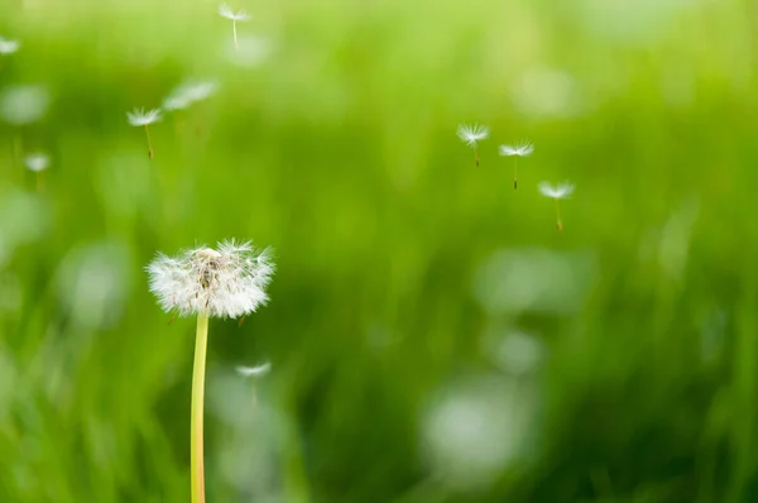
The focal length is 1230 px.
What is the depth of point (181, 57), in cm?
37.2
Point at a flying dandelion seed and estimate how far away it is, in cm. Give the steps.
Position in the image: (144, 121)
Endpoints: (140, 109), (152, 157)
Apparent size = √((152 - 140)² + (157 - 109)²) = 49 px
Physical size ≈ 1.5 cm
Distance = focal length · physical size / apparent size = 1230 · 1.5 / 49 = 37.7 cm
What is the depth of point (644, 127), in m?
0.36
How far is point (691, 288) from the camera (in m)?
0.35
